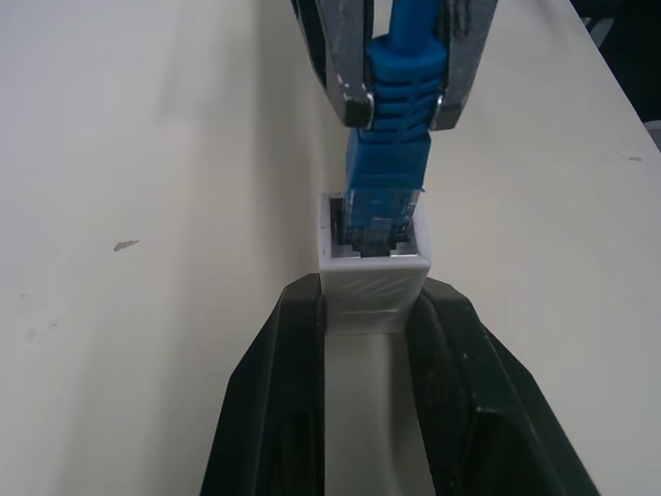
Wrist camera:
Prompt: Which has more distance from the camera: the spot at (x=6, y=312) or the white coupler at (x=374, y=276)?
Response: the spot at (x=6, y=312)

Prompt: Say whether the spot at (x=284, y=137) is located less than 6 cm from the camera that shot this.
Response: no

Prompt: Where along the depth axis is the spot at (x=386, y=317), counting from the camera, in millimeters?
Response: 91 mm

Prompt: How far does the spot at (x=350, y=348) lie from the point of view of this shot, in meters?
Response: 0.097 m

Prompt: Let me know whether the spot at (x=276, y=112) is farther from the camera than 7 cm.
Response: yes

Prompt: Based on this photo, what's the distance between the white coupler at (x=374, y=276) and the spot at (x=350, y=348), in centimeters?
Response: 2.8 cm

